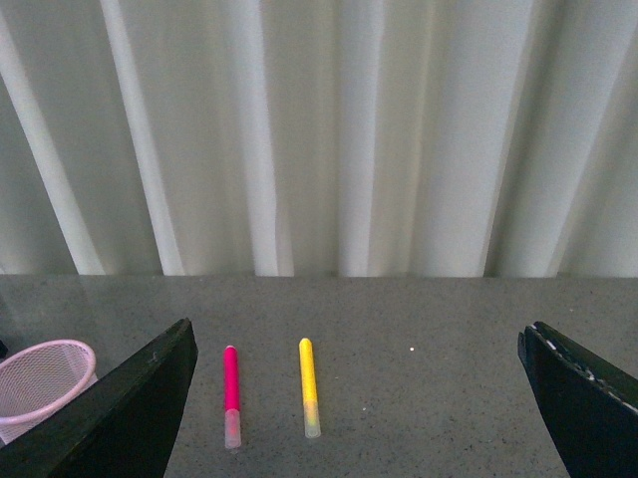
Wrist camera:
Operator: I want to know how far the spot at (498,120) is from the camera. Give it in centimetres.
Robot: 52.7
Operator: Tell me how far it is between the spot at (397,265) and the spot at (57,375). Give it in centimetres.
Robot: 51.3
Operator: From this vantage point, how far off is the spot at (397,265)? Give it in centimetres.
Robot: 70.1
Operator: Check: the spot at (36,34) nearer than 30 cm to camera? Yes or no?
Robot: No.
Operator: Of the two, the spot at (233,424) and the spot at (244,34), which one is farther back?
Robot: spot at (244,34)
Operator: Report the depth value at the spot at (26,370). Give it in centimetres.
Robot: 36.9
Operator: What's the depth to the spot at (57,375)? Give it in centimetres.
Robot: 38.9
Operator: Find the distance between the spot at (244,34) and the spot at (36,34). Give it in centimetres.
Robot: 25.9
